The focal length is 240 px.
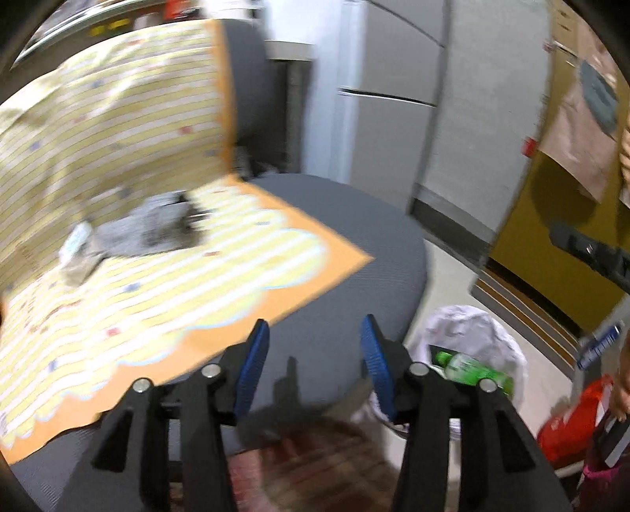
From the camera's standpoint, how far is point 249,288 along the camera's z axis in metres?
0.222

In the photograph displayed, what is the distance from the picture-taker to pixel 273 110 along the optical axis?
0.412 meters

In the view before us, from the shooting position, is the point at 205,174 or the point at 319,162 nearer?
the point at 205,174

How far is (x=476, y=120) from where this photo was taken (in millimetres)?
681

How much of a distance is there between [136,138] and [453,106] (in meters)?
1.074

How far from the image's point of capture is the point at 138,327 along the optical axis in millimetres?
172

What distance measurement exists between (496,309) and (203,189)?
3.548 feet

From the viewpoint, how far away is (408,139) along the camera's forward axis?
72.7 centimetres

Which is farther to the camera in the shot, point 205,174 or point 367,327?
point 205,174

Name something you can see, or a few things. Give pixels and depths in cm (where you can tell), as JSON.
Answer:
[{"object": "green bottle", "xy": [473, 370], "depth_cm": 37.8}, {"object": "crumpled grey wad", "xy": [158, 229], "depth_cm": 24.2}, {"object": "grey office chair", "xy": [387, 230], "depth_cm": 29.4}, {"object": "white bag", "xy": [473, 327], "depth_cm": 45.1}, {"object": "small pale scrap", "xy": [77, 244]}]

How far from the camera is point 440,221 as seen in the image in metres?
1.052

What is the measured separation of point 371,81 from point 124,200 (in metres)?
0.598

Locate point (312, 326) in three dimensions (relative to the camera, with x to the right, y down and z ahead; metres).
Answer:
(-0.001, 0.050, 0.196)

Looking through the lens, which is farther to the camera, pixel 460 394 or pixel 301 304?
pixel 301 304

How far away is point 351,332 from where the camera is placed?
0.195 m

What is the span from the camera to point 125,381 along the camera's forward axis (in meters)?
0.131

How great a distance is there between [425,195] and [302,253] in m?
1.017

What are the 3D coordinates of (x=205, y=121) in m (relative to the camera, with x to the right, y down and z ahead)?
(-0.185, -0.244, 0.329)
